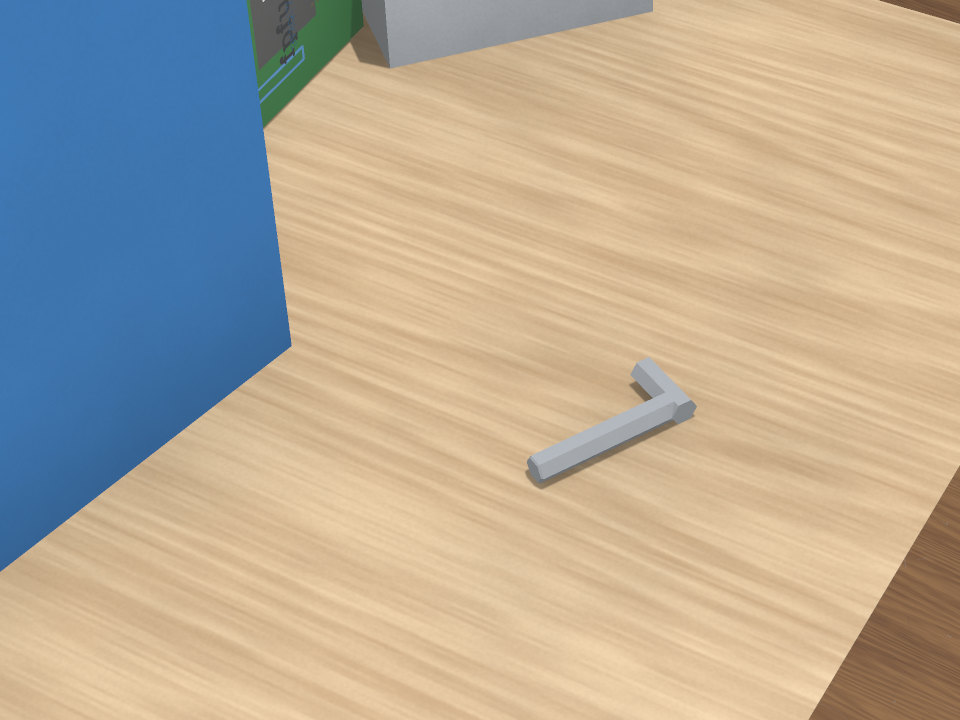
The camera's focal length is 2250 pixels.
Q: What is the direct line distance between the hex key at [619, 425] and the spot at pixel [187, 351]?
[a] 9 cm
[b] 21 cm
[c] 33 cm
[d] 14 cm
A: a
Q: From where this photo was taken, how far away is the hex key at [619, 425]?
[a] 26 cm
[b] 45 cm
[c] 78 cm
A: b
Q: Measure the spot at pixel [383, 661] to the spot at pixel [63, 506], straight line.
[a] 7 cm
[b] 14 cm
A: a
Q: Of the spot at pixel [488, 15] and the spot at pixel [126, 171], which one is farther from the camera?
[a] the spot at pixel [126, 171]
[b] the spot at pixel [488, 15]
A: b
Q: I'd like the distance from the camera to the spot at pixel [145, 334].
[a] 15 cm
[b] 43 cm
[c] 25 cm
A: b
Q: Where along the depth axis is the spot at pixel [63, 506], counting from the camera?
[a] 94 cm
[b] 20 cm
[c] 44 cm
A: c
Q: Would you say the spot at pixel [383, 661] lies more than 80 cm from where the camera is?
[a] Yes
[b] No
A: b
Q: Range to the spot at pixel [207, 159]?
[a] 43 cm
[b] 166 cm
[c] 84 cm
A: a
